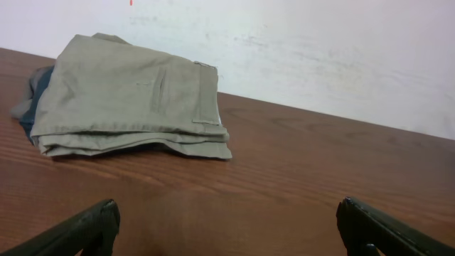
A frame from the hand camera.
What is the forward (approach-axis) distance from the jaw tips to the cloth at (129, 97)?
0.268 m
Is the cloth at (129, 97) to the gripper's left or to its right?
left
